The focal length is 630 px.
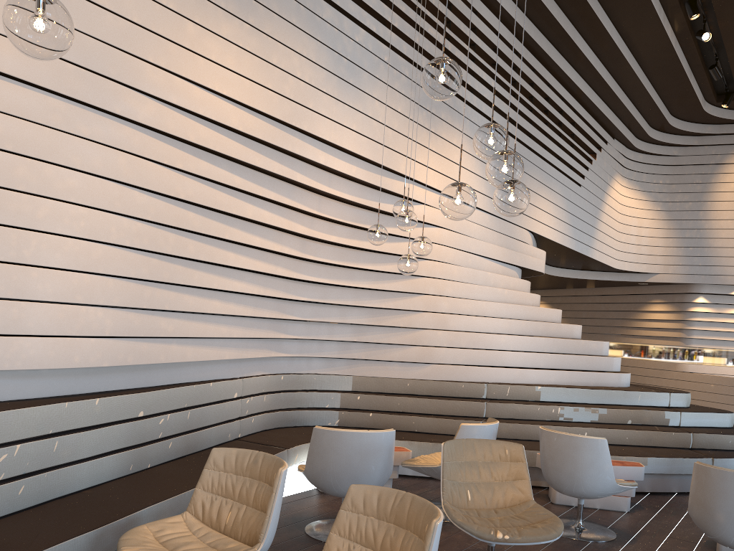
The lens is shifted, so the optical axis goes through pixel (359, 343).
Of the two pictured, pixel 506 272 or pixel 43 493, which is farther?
pixel 506 272

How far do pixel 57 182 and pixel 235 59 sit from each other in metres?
1.58

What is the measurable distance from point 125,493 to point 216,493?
784 mm

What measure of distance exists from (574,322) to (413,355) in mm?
10432

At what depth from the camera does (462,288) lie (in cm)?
694

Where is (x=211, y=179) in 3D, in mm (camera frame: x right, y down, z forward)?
(-1006, -1116, 4300)

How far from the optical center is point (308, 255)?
556cm

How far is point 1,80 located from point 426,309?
4402mm

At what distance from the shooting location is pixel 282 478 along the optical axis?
2861mm

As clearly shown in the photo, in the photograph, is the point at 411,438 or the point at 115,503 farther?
the point at 411,438

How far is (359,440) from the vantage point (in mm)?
4032

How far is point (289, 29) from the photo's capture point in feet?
15.2

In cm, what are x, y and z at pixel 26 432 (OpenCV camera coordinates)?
(-168, 44, 317)

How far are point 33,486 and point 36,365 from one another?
62cm

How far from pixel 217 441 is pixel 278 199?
1.99 metres

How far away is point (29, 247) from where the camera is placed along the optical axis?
3219mm

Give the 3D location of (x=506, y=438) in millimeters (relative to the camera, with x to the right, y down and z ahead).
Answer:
(1491, 962, 6419)

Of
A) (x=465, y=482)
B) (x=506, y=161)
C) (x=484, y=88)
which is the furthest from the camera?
(x=484, y=88)

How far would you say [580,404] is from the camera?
22.6ft

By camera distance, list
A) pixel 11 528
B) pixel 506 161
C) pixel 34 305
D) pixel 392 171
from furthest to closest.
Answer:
pixel 392 171 > pixel 34 305 > pixel 11 528 > pixel 506 161

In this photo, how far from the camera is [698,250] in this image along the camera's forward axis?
12480 millimetres

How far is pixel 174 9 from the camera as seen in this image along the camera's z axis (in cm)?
381
